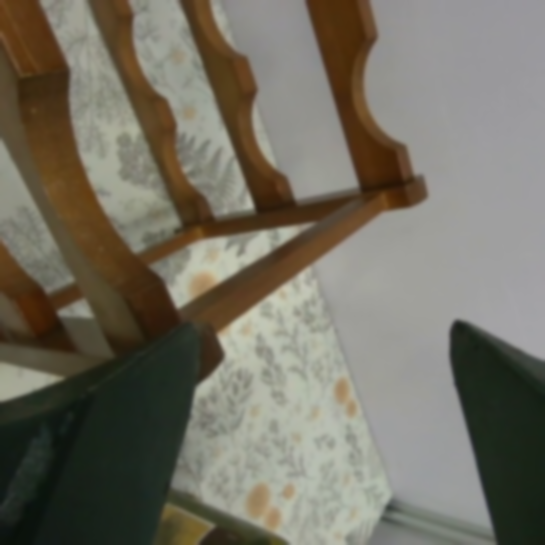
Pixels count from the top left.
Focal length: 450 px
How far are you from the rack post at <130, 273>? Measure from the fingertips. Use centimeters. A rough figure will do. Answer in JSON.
{"result_cm": 7}
